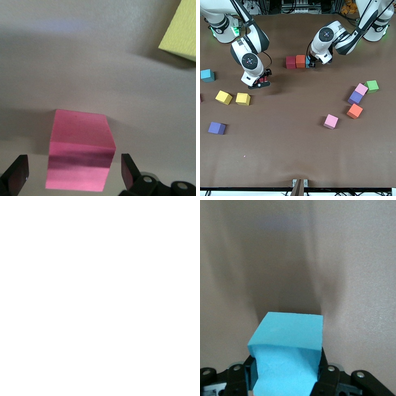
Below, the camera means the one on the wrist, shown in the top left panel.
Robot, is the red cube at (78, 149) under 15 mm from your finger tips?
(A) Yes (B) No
B
